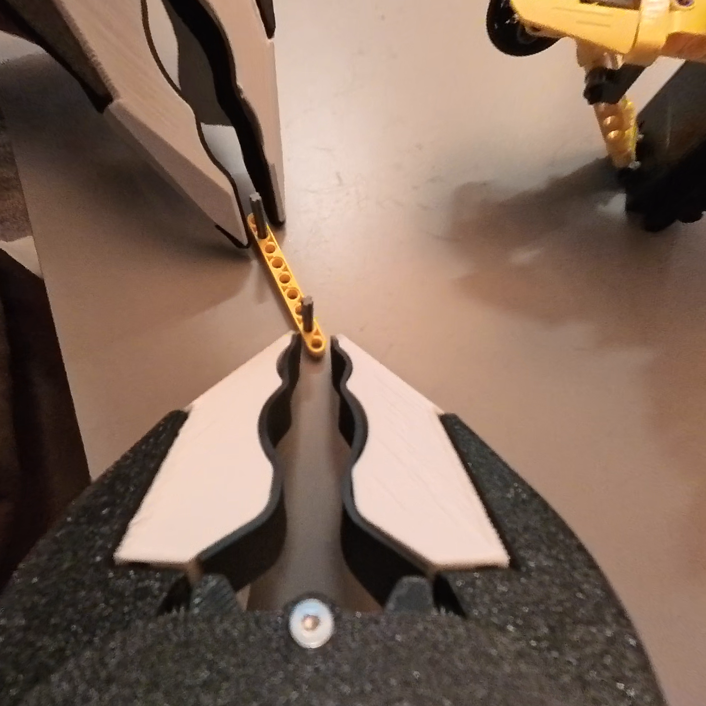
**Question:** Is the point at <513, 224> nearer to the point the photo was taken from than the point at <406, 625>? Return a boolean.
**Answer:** False

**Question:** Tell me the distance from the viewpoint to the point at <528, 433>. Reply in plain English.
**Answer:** The camera's distance to the point at <528, 433> comes out to 161 mm.

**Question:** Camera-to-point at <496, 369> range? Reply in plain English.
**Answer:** The point at <496, 369> lies at roughly 169 mm from the camera.

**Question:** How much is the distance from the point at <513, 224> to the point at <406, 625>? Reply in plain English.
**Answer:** A string stretched from the point at <513, 224> to the point at <406, 625> would measure 185 mm.

